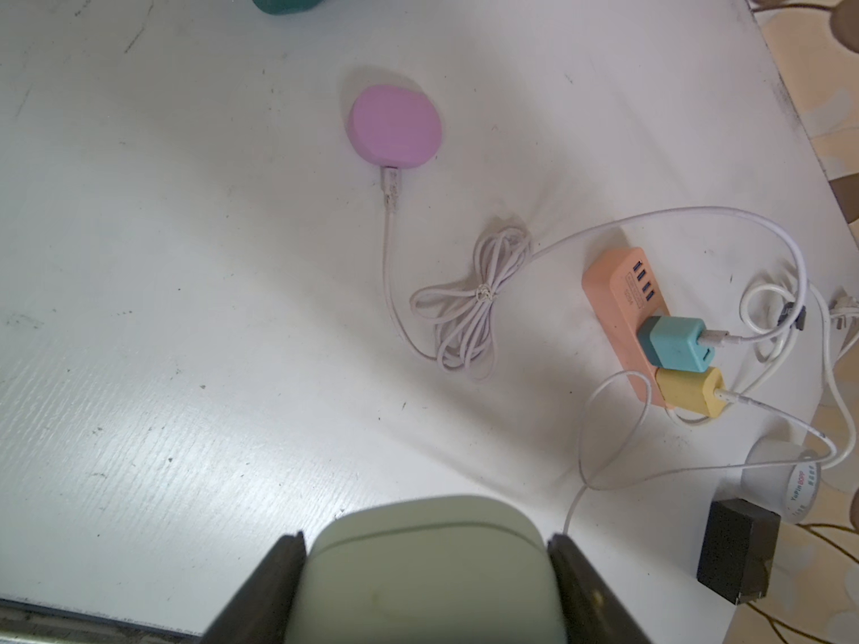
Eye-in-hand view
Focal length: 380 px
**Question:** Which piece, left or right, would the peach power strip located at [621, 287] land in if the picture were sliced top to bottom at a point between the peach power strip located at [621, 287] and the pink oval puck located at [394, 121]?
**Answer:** right

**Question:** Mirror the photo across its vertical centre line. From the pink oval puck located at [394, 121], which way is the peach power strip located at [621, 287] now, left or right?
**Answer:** left

